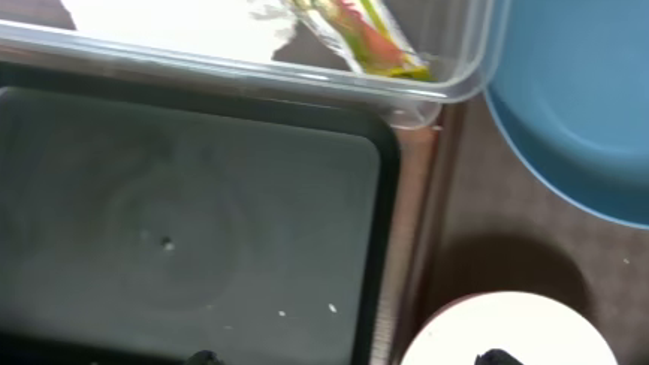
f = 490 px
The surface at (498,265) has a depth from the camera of 29 cm.
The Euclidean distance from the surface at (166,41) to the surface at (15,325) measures 21 cm.
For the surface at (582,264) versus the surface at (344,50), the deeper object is the surface at (582,264).
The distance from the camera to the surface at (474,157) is 29 cm.
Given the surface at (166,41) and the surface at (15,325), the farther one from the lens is the surface at (15,325).
